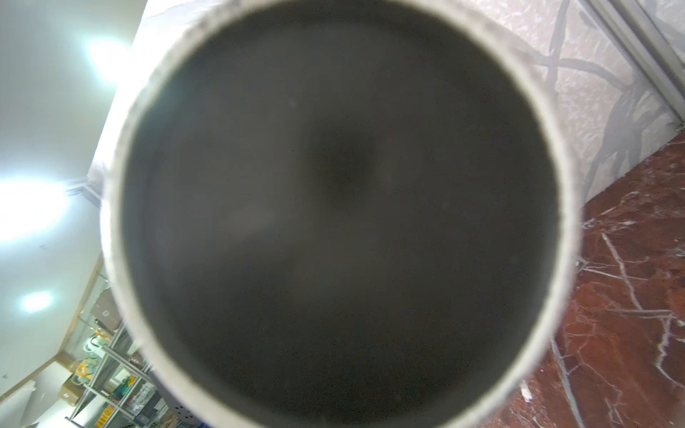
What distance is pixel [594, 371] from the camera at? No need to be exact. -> 306 millimetres
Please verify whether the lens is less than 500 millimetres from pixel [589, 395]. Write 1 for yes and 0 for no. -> 1
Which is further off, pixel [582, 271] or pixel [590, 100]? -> Pixel [590, 100]
